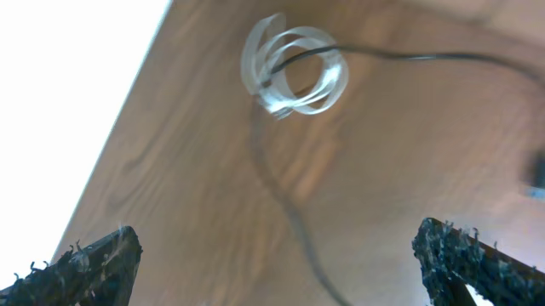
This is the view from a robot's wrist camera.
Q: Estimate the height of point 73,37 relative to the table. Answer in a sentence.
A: Its height is 10.8 cm.
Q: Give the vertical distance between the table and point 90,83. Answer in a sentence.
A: Its height is 6.2 cm.
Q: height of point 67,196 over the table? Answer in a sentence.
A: Its height is 2.3 cm.
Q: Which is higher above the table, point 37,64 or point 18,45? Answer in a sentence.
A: It's point 18,45.
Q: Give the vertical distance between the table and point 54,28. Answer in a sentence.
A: Its height is 13.1 cm.
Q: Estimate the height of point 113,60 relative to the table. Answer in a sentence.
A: Its height is 4.3 cm.
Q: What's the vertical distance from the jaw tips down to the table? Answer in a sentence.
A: The tips are 25.0 cm up.
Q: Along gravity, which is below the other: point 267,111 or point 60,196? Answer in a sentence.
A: Point 267,111 is lower.
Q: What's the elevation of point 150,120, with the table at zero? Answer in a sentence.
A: Its height is 0.0 cm.
